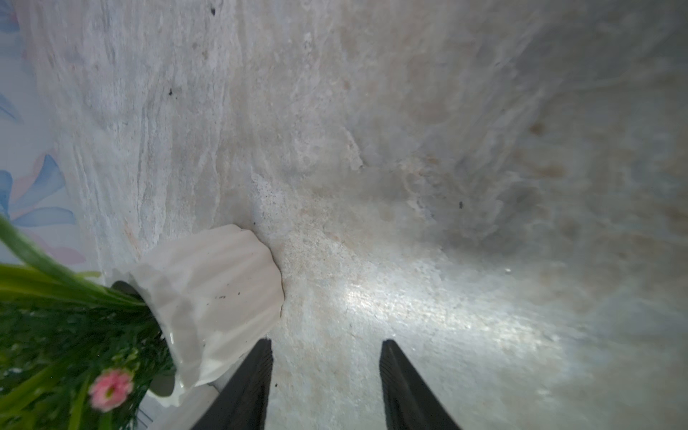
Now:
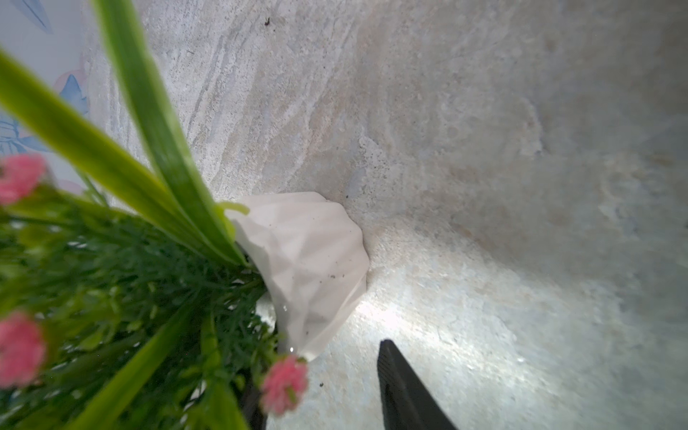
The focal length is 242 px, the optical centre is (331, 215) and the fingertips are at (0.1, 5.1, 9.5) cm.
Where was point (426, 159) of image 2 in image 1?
[296, 184]
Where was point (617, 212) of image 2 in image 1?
[418, 203]
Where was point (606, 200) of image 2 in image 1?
[409, 196]
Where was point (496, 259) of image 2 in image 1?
[358, 255]
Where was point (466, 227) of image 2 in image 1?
[333, 233]
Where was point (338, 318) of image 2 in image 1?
[240, 330]
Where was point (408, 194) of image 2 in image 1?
[292, 214]
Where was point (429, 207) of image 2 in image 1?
[307, 222]
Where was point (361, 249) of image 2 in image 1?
[270, 265]
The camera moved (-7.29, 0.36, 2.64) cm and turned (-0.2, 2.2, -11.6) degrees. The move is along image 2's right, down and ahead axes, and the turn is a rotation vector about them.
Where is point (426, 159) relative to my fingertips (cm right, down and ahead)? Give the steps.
Same point in image 1: (296, 184)
Lens distortion: small
With the camera's turn undone = (296, 184) rotated by (0.2, -2.2, 11.6) degrees = (294, 176)
Shift in x = 294 - 426 = -132 px
Pixels from centre = 294 - 331 = -37 px
Depth = (focal length · move right - pixels from centre · move ahead) / shift = (242 · (-7.29) - (-37) · 2.64) / (-132) = (-1764.18 - (-97.68)) / (-132) = -1666.5 / (-132) = 12.6 cm
Right of the camera ≈ 4.9 cm
Down from the camera ≈ -2.7 cm
From the fingertips = (right, down, depth) - fingertips = (4.9, -2.7, 12.6) - (0.1, 5.1, 9.5) = (4.8, -7.8, 3.1) cm
Is that point where the fingertips would close? no
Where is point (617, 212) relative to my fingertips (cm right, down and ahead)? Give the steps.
Same point in image 1: (418, 203)
Lens distortion: small
With the camera's turn undone = (418, 203) rotated by (0.2, -2.2, 11.6) degrees = (408, 219)
Shift in x = 408 - 617 = -209 px
Pixels from centre = 408 - 331 = 77 px
Depth = (focal length · move right - pixels from centre · move ahead) / shift = (242 · (-7.29) - 77 · 2.64) / (-209) = (-1764.18 - 203.28) / (-209) = -1967.46 / (-209) = 9.4 cm
Right of the camera = (x - centre x) · depth / focal length = (617 - 331) · 9.4 / 242 = 11.1 cm
Down from the camera = (y - centre y) · depth / focal length = (212 - 215) · 9.4 / 242 = -0.1 cm
From the fingertips = (right, down, depth) - fingertips = (11.1, -0.1, 9.4) - (0.1, 5.1, 9.5) = (11.0, -5.2, -0.1) cm
Is that point where the fingertips would close? no
